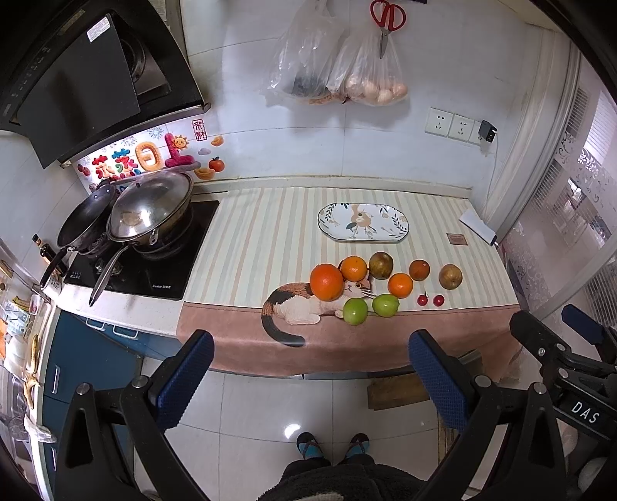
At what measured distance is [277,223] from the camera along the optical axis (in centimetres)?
72.7

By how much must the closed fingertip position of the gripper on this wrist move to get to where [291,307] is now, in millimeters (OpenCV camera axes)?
(-44, 75, 425)

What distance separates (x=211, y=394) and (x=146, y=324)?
0.810 m

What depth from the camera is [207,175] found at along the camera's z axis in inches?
31.56

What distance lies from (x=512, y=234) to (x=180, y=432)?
1896 mm

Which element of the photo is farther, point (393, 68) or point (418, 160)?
point (418, 160)

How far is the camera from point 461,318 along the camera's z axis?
515mm

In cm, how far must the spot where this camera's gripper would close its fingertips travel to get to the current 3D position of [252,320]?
44.1

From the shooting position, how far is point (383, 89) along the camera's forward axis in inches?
18.47

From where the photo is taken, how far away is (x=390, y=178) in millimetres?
798

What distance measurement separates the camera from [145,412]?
0.167ft

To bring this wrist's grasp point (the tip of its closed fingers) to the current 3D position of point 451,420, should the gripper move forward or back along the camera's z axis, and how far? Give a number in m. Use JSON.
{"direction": "back", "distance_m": 0.068}

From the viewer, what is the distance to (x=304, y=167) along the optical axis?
0.783m

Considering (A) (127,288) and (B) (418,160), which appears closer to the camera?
(A) (127,288)

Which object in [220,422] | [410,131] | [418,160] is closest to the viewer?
[410,131]

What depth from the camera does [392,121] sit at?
0.613m

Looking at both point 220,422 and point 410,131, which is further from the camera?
point 220,422

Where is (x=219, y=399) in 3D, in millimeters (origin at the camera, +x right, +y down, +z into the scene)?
(-492, 758, 1071)

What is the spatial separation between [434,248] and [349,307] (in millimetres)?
358

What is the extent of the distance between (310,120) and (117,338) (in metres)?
1.197

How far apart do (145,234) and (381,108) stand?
2.491 feet

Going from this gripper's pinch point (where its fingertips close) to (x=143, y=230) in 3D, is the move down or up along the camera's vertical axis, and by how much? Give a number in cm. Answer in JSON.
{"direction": "up", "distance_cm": 11.8}

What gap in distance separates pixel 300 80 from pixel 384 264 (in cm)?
49.1

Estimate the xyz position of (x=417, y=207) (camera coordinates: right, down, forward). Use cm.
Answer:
(38.3, -19.3, 76.9)

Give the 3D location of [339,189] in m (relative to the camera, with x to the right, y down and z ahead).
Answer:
(0.108, -0.262, 0.826)

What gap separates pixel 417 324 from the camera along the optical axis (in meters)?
0.516

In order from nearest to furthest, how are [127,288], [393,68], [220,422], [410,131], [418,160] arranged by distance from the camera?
1. [393,68]
2. [127,288]
3. [410,131]
4. [418,160]
5. [220,422]
